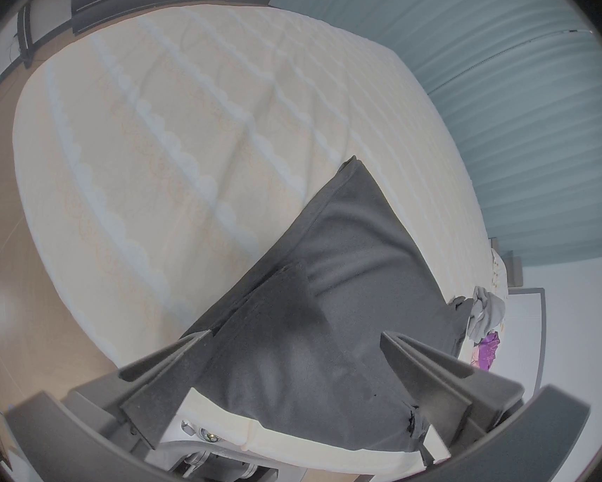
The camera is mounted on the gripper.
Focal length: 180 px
<question>Distance of the surface at (220, 293) from the lens, in centimetres?</question>
<answer>13.7 centimetres</answer>
<question>camera distance: the surface at (321, 312) less than the surface at (287, 365)?</question>
<answer>No</answer>
<question>Estimate the camera's range to the surface at (394, 213). Give it in centimetres.</question>
<answer>25.3 centimetres</answer>
<question>How far from the camera would you say the surface at (275, 100) is, in centimetres?</question>
<answer>19.4 centimetres</answer>
